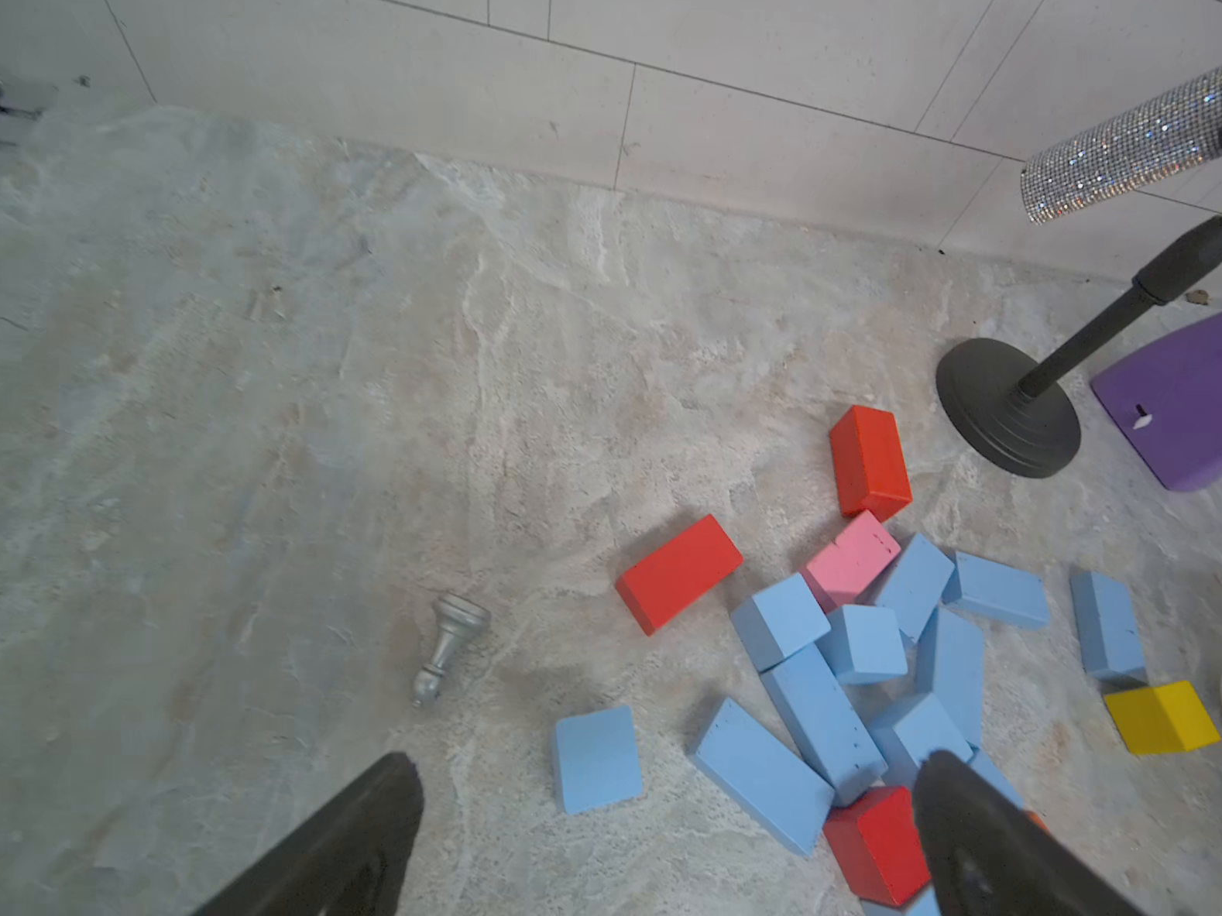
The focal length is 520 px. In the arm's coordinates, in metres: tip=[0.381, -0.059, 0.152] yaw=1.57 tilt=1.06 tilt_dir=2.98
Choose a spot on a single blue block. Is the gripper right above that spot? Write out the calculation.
Single blue block: at (595, 759)
Spot straight below the gripper: (590, 797)
Offset right in the image ≈ 0.001 m
Offset up in the image ≈ 0.012 m
Image right, in the arm's axes = (cos(yaw), sin(yaw)) = (cos(1.57), sin(1.57)) = (0.001, 1.000)
Image up, in the arm's axes = (-sin(yaw), cos(yaw)) = (-1.000, 0.001)
Move = offset right · image right + offset up · image up = 0.001 · (0.001, 1.000) + 0.012 · (-1.000, 0.001) = (-0.012, 0.001) m
New position = tip + move = (0.381, -0.059) + (-0.012, 0.001) = (0.369, -0.058) m
Distance to move = √((-0.012)² + 0.001²) = 0.012 m
Lined up (within 0.02 m)? 0.012 < 0.02, so yes
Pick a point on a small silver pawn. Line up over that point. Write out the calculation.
Small silver pawn: at (448, 646)
Spot straight below the gripper: (590, 797)
Offset right in the image ≈ -0.058 m
Offset up in the image ≈ 0.050 m
Image right, in the arm's axes = (cos(yaw), sin(yaw)) = (cos(1.57), sin(1.57)) = (0.001, 1.000)
Image up, in the arm's axes = (-sin(yaw), cos(yaw)) = (-1.000, 0.001)
Move = offset right · image right + offset up · image up = -0.058 · (0.001, 1.000) + 0.050 · (-1.000, 0.001) = (-0.050, -0.058) m
New position = tip + move = (0.381, -0.059) + (-0.050, -0.058) = (0.331, -0.117) m
Distance to move = √((-0.050)² + (-0.058)²) = 0.077 m
Lined up already (within 0.02 m)? 0.077 ≥ 0.02, so no
